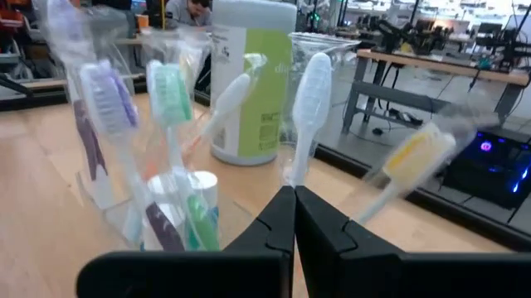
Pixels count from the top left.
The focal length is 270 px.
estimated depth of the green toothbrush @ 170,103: 0.122m
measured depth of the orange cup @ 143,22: 2.176m
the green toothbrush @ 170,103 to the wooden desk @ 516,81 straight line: 2.677m
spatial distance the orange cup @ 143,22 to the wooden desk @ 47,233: 2.374m
